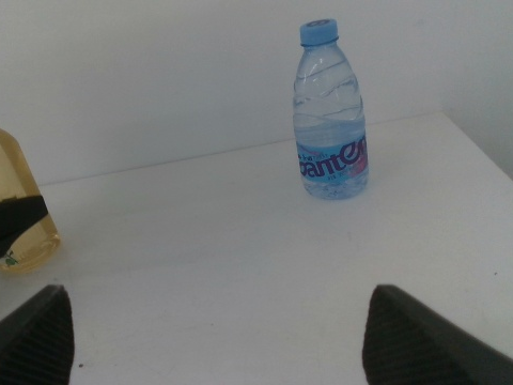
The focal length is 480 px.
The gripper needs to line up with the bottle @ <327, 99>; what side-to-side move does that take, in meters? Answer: About 0.112 m to the right, I think.
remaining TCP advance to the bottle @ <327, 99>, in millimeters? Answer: About 333 mm along the axis.
